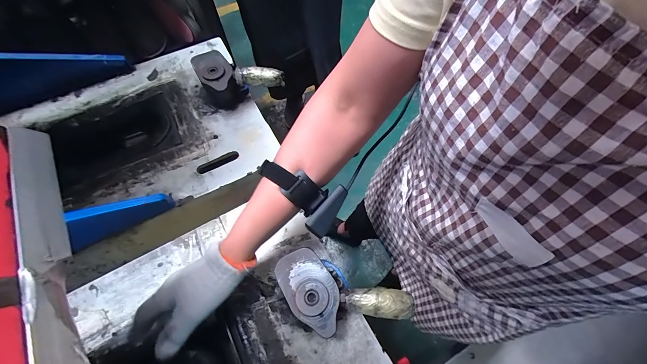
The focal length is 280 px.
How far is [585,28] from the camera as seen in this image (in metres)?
0.136

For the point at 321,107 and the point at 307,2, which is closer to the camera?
the point at 321,107

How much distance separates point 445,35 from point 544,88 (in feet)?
0.325

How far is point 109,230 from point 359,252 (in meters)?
1.005

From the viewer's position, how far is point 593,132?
0.144 m

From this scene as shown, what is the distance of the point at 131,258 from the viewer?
0.543 m

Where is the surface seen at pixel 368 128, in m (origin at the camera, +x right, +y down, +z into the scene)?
(0.054, -0.064, 0.332)

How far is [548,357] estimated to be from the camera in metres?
0.514

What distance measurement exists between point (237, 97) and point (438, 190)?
457 millimetres

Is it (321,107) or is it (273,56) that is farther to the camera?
(273,56)

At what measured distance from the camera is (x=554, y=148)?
0.156 meters

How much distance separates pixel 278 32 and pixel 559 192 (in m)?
1.003

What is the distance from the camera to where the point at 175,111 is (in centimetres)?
59.2

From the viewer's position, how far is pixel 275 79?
53.9 centimetres

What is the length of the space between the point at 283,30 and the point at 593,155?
40.18 inches

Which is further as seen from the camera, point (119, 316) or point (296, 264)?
point (119, 316)

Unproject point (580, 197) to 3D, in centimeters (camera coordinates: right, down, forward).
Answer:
(15.4, 1.0, 16.8)

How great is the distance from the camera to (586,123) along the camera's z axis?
0.145 m

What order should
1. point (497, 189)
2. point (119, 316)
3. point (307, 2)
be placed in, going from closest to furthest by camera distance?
1. point (497, 189)
2. point (119, 316)
3. point (307, 2)

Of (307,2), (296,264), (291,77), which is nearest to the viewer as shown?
(296,264)

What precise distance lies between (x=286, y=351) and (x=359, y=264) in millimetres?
904

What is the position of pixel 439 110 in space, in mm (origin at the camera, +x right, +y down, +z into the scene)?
(95, -58, 227)

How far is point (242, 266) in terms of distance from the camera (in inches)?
12.69
